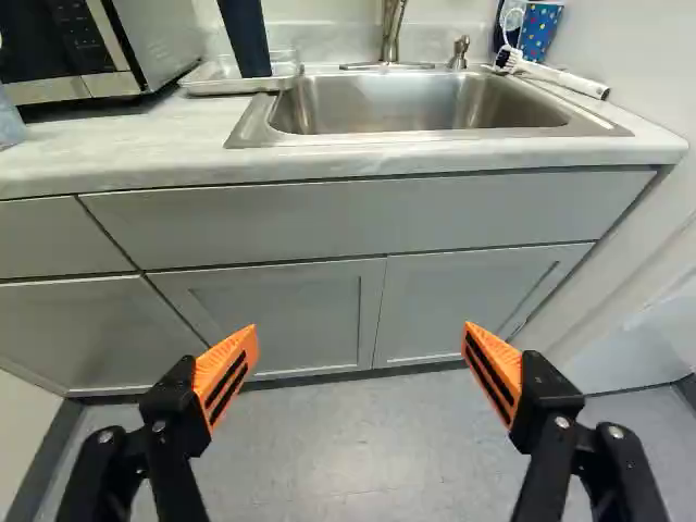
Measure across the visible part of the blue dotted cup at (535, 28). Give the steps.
Actual size ≈ 8.6 cm
Endpoints: (522, 26), (555, 33)
Apparent size = √((555 - 522)² + (33 - 26)²) = 34 px
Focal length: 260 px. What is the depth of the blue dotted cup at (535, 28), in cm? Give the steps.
Distance from the camera = focal length · actual size / apparent size = 260 · 8.6 / 34 = 65.8 cm
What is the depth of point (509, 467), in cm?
78.8
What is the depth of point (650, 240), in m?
0.456
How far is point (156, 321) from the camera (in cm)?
60.0
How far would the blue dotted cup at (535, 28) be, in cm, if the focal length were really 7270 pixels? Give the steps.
Distance from the camera = focal length · actual size / apparent size = 7270 · 8.6 / 34 = 1838.9 cm
